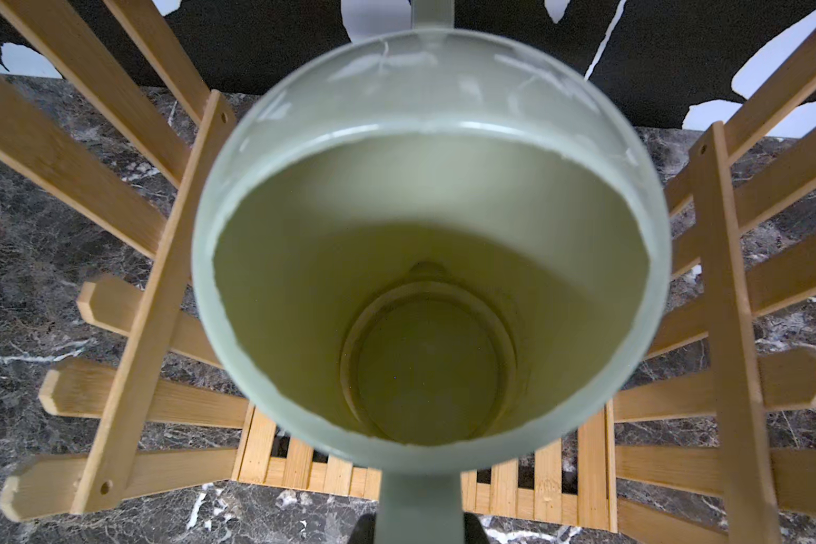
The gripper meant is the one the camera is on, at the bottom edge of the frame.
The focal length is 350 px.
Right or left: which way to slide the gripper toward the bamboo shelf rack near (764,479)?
Right.
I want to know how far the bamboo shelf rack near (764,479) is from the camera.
0.14 m.
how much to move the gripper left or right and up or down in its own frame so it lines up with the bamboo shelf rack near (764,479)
Right by 0.14 m, then down by 0.03 m.
